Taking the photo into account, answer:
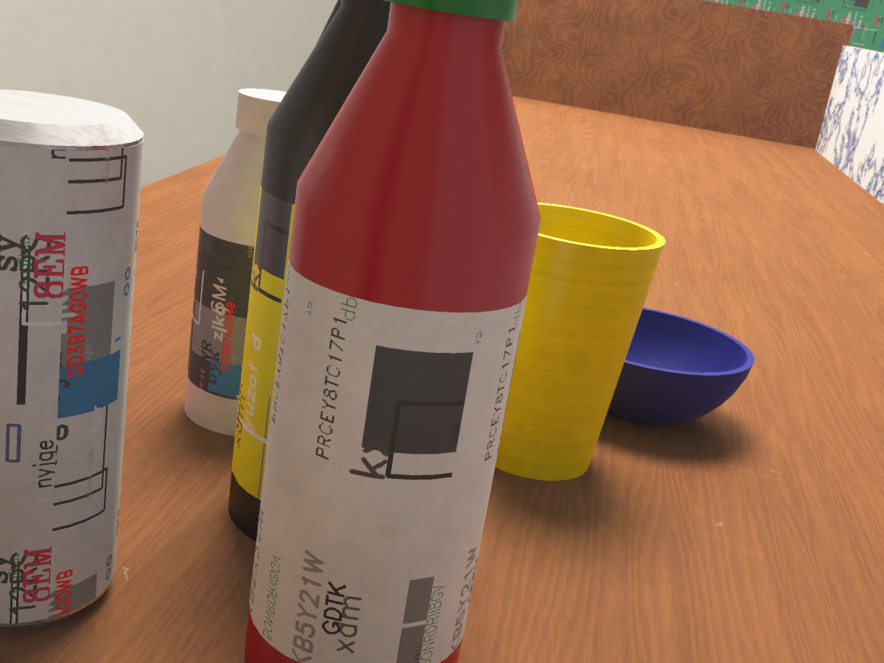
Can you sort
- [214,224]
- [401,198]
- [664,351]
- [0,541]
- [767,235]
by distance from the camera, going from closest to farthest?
[401,198]
[0,541]
[214,224]
[664,351]
[767,235]

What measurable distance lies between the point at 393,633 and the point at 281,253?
11.6 centimetres

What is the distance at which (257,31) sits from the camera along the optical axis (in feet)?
12.739

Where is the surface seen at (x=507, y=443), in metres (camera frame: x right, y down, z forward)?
(0.025, 0.043, 0.417)

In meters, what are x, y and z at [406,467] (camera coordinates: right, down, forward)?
(-0.008, 0.031, 0.246)

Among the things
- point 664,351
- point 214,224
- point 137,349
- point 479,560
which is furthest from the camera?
point 664,351

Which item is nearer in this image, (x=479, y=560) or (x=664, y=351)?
(x=479, y=560)

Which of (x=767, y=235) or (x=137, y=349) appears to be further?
(x=767, y=235)

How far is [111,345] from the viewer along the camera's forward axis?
0.890ft

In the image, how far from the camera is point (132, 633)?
290 millimetres

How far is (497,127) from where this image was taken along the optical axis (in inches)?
9.29

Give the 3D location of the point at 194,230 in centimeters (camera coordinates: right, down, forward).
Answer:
(-15.8, -6.5, 69.0)

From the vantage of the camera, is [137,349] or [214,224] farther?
[137,349]

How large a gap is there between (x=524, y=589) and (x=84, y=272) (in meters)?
0.170

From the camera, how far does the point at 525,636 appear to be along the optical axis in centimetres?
31.7

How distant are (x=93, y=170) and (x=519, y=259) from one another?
10.1 cm

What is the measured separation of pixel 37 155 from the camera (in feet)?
0.789

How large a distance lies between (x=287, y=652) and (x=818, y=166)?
1437 millimetres

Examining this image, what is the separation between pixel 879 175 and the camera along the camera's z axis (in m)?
1.340

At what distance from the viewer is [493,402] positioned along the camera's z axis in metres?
0.254

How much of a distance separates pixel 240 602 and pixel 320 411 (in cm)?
9.4

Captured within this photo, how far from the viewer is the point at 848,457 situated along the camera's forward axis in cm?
49.3

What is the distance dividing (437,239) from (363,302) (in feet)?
0.070
